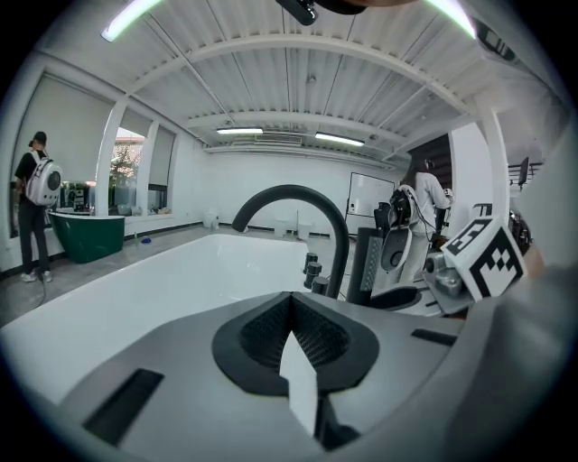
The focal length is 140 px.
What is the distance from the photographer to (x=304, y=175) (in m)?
4.03

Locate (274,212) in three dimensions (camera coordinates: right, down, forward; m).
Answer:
(-0.450, -0.477, 4.250)

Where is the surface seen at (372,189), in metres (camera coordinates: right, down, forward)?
(1.847, -0.850, 2.663)

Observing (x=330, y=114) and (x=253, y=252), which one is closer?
(x=253, y=252)

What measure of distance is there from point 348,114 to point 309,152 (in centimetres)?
155.6

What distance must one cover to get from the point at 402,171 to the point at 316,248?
4.33m

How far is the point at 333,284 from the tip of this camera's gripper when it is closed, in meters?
0.15

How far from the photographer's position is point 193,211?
12.183 feet

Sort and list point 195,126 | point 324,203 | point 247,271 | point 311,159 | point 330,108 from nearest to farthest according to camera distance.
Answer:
point 324,203
point 247,271
point 330,108
point 195,126
point 311,159

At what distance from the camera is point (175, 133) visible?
8.001ft

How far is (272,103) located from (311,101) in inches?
29.95

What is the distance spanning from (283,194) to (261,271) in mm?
852

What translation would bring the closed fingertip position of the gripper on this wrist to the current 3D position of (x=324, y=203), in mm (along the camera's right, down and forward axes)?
(50, -92, 103)

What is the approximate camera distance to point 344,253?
21.9 centimetres

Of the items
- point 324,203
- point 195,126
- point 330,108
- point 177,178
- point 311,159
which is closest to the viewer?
point 324,203

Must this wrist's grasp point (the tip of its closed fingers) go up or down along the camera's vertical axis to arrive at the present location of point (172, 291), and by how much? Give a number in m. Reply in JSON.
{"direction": "down", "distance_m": 0.267}

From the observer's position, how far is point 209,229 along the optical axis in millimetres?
3635

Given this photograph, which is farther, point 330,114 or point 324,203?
point 330,114

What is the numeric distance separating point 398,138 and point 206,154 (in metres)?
5.48

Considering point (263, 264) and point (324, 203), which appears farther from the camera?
point (263, 264)

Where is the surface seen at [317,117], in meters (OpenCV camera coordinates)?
(0.607, -2.303, 2.367)

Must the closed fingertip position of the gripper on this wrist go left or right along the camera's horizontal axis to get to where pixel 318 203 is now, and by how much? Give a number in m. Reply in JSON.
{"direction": "right", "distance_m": 0.040}

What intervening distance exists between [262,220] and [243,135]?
2643 mm

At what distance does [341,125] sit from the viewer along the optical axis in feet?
7.80

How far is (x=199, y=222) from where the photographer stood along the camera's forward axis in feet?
13.18

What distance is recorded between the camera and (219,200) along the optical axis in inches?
164.89

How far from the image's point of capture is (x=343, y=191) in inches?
160.16
